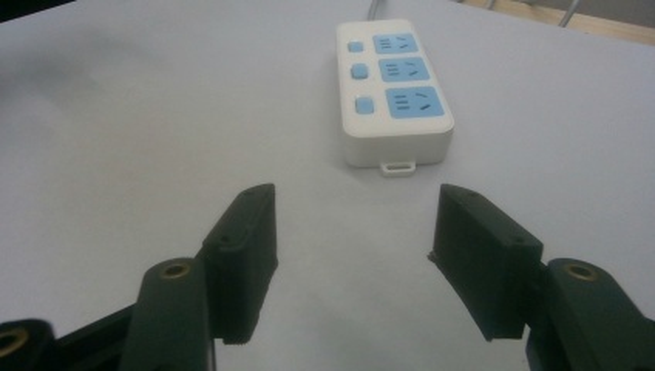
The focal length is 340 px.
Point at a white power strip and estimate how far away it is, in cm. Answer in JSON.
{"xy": [396, 116], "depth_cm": 21.7}
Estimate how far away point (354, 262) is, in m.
0.18
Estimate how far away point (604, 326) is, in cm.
5.3
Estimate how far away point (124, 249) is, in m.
0.20
